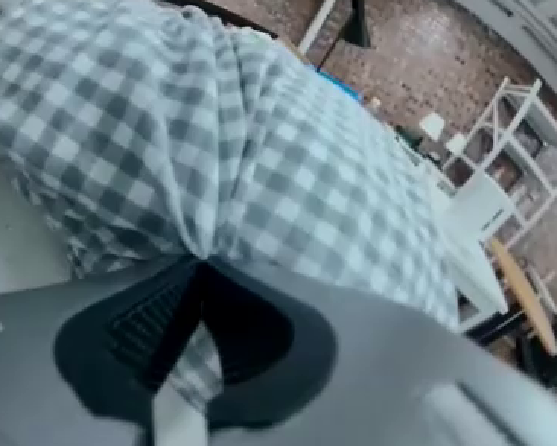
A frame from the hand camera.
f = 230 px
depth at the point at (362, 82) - 239 centimeters
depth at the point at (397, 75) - 223 centimeters
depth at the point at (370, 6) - 189 centimeters
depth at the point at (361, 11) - 58 centimeters
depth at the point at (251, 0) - 211 centimeters
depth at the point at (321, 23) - 203 centimeters
